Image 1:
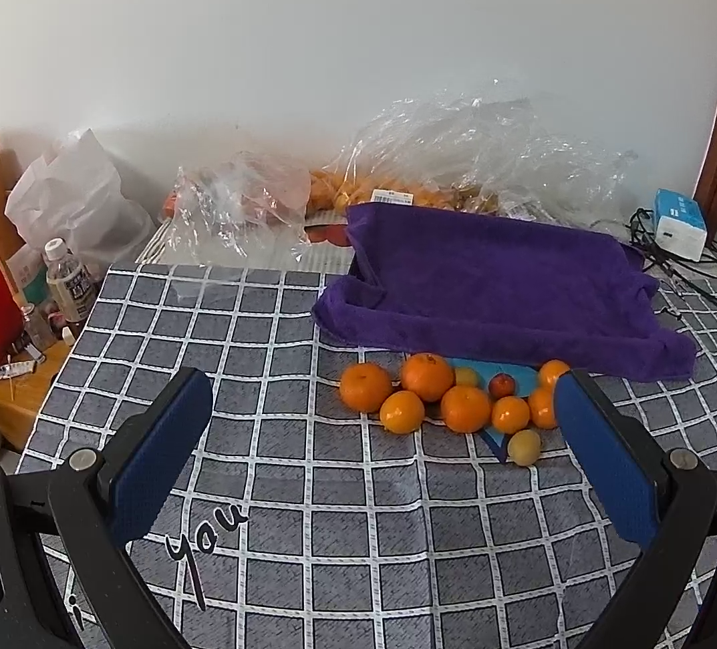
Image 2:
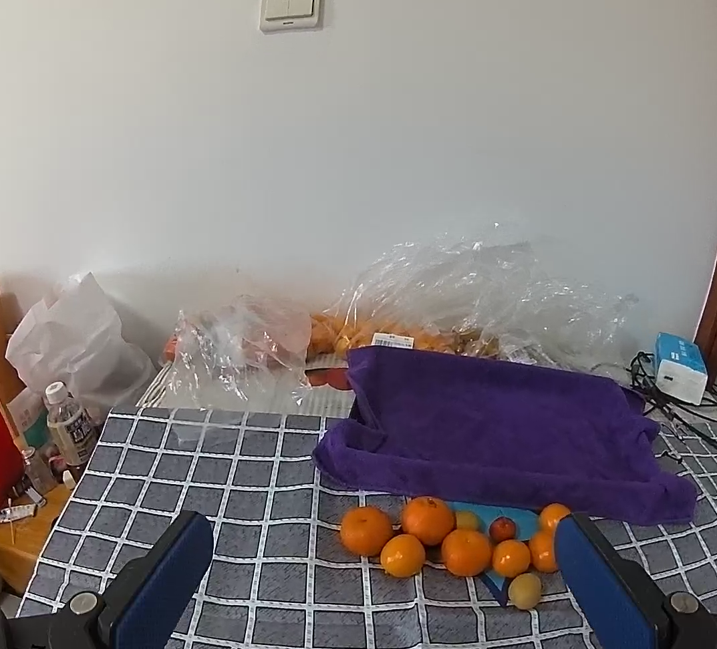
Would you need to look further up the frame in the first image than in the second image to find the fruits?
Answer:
yes
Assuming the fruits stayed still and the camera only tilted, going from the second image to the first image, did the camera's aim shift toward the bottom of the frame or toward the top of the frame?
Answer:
toward the bottom of the frame
